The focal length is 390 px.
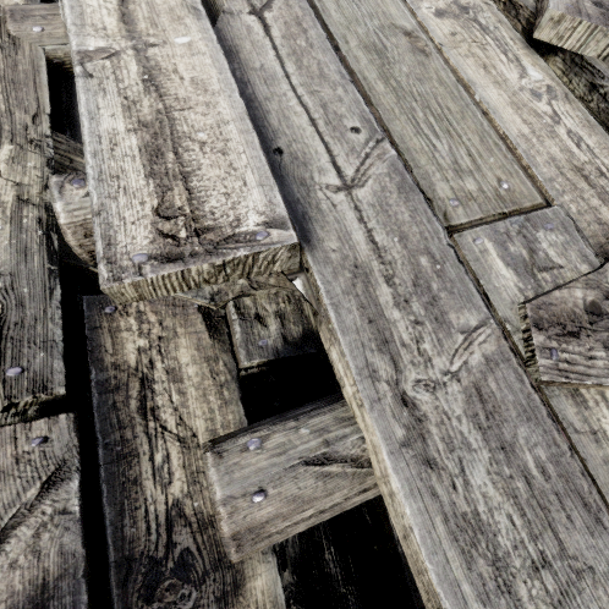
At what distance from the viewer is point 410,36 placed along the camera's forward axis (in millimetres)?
2045

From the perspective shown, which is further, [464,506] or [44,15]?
[44,15]

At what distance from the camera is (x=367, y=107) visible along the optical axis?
1.72 metres

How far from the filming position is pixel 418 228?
1.46 metres

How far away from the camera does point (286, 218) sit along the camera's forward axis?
124 cm

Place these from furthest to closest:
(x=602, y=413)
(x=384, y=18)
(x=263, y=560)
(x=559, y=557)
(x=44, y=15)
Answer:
(x=384, y=18), (x=44, y=15), (x=263, y=560), (x=602, y=413), (x=559, y=557)

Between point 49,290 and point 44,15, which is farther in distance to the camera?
point 44,15

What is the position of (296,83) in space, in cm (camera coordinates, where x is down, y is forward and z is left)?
(-102, 175, 3)

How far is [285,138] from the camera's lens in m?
1.60

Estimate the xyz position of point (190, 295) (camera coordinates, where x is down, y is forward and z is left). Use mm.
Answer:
(-48, 1783, 498)

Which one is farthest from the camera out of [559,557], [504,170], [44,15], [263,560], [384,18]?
[384,18]

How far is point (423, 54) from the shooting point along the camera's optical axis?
1992mm

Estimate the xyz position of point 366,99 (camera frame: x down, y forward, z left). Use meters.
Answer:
(-0.98, 1.80, -0.30)

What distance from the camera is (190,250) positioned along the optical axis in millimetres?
1162

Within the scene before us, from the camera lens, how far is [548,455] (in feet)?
3.78

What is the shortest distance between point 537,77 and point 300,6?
1329 millimetres

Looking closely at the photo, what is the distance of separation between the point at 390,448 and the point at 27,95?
203 centimetres

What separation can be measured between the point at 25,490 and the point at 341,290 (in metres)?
1.11

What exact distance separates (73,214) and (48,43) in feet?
3.44

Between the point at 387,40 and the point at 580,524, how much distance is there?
7.44 feet

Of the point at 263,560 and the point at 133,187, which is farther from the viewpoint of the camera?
the point at 263,560

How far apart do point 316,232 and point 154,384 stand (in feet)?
2.91

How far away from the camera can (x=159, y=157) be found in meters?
1.31
